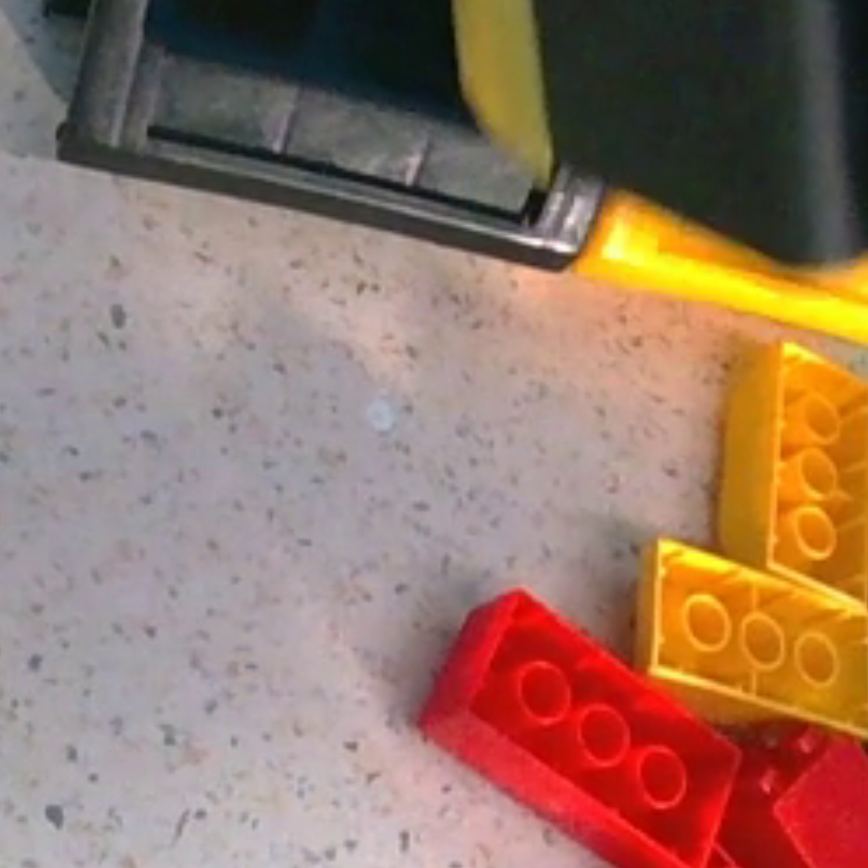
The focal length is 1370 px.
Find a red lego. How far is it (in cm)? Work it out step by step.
Pixel: (540, 705)
Endpoints: (452, 648), (715, 828)
Size in pixels = √((715 − 452)² + (828 − 648)²) = 319 px
True size ≈ 6.7 cm
Distance from the camera = focal length × true size / size in pixels = 1370 × 6.7 / 319 = 28.8 cm
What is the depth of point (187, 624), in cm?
27.5
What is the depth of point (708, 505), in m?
0.345
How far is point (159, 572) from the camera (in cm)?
27.6
